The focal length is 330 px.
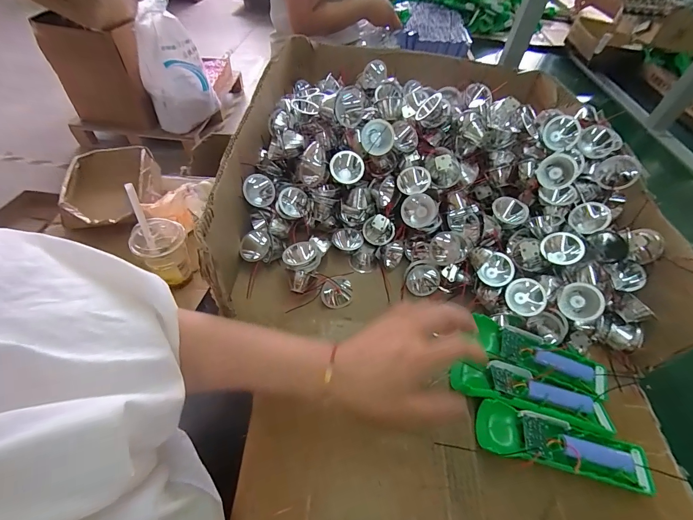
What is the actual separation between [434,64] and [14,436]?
704 mm

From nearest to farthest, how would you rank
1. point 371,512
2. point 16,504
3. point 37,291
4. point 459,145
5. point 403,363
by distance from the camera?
1. point 16,504
2. point 37,291
3. point 403,363
4. point 371,512
5. point 459,145

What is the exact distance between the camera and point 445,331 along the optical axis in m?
0.276

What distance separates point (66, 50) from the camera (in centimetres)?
113.9

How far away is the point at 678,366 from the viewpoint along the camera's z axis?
2.071 feet

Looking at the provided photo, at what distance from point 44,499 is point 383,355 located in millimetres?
210

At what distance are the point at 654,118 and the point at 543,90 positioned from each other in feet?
1.110

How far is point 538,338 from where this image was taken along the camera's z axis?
0.374m

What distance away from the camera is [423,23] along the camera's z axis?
886 millimetres

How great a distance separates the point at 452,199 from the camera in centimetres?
41.9

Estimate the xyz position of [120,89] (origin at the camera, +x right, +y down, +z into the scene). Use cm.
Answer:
(-89.5, -67.6, 128.9)

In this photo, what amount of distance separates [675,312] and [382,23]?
906 millimetres

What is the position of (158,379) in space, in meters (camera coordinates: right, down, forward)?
(-0.133, 0.085, 0.230)

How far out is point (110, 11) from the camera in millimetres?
982

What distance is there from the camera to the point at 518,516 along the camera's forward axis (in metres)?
0.301

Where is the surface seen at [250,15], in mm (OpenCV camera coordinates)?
(-613, -1554, 2069)

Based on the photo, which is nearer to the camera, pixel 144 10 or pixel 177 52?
pixel 144 10

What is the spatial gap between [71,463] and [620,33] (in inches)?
47.43

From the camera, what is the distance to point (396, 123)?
42.4cm

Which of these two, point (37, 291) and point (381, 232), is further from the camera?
point (381, 232)

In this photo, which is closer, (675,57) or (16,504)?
(16,504)

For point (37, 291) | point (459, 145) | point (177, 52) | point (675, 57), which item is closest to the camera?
point (37, 291)

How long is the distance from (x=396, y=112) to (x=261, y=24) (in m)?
2.061
